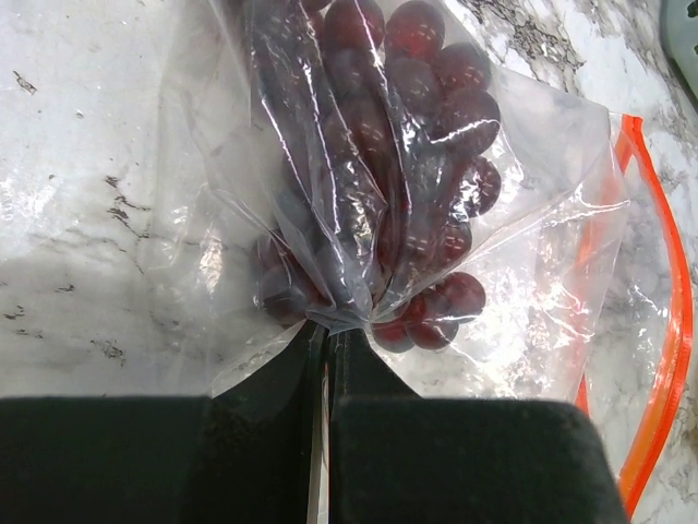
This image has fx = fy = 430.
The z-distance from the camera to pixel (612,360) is 34.1 centimeters.
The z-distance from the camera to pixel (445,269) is 14.9 centimeters.
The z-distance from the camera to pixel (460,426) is 3.2 centimeters.
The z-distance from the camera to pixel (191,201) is 14.6 centimeters.
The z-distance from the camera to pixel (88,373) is 12.8 centimeters.
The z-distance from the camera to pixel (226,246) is 15.3 centimeters.
